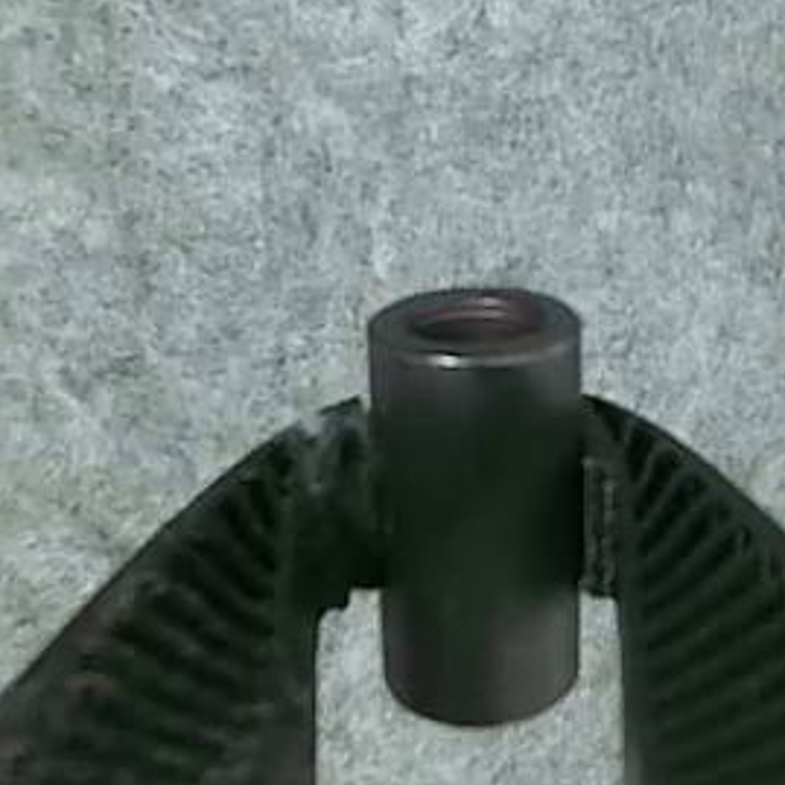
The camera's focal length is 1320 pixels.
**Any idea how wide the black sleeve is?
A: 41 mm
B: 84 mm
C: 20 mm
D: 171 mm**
C: 20 mm

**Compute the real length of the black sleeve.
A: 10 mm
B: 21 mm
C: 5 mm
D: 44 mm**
D: 44 mm

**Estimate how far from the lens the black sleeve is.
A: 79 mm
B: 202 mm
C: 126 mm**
C: 126 mm

